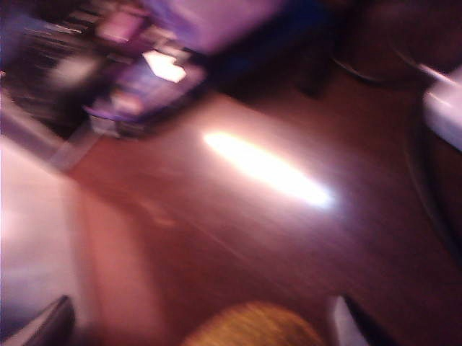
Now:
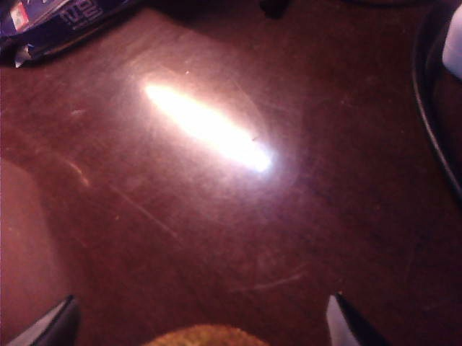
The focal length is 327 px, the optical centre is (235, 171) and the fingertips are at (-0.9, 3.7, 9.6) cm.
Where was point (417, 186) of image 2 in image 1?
[412, 219]
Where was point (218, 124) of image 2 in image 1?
[267, 176]
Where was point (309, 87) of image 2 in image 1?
[336, 149]
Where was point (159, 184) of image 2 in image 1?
[223, 219]
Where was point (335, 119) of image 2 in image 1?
[353, 171]
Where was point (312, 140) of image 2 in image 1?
[336, 186]
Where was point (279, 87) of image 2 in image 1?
[313, 149]
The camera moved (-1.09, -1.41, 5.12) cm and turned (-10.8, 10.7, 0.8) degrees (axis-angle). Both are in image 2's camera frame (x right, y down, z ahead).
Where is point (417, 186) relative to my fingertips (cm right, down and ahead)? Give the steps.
In image 1: (412, 219)
Lens distortion: small
With the camera's turn undone = (412, 219) rotated by (10.8, -10.7, -0.8) degrees = (338, 154)
Shift in x = 338 − 417 = -79 px
Pixels from centre = 338 − 235 = 103 px
Depth = (focal length × move right − pixels from centre × move ahead) ÷ shift = (327 × (-1.09) − 103 × 5.12) ÷ (-79) = (-356.43 − 527.36) ÷ (-79) = -883.79 ÷ (-79) = 11.2 cm
Right of the camera = (x − centre x) × depth ÷ focal length = (417 − 235) × 11.2 ÷ 327 = 6.2 cm
Down from the camera = (y − centre y) × depth ÷ focal length = (186 − 171) × 11.2 ÷ 327 = 0.5 cm
Offset = (right, down, depth) − fingertips = (6.2, 0.5, 11.2) − (-0.9, 3.7, 9.6) = (7.1, -3.2, 1.6) cm
Between the fingers? no
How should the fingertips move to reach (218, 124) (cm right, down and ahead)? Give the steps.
In image 1: (267, 176)
Lens distortion: small
With the camera's turn undone = (267, 176) rotated by (10.8, -10.7, -0.8) degrees = (205, 114)
Shift in x = 205 − 218 = -13 px
Pixels from centre = 205 − 235 = -30 px
Depth = (focal length × move right − pixels from centre × move ahead) ÷ shift = (327 × (-1.09) − (-30) × 5.12) ÷ (-13) = (-356.43 − (-153.6)) ÷ (-13) = -202.83 ÷ (-13) = 15.6 cm
Right of the camera = (x − centre x) × depth ÷ focal length = (218 − 235) × 15.6 ÷ 327 = -0.8 cm
Down from the camera = (y − centre y) × depth ÷ focal length = (124 − 171) × 15.6 ÷ 327 = -2.2 cm
Offset = (right, down, depth) − fingertips = (-0.8, -2.2, 15.6) − (-0.9, 3.7, 9.6) = (0.1, -5.9, 6.0) cm
Between the fingers? no
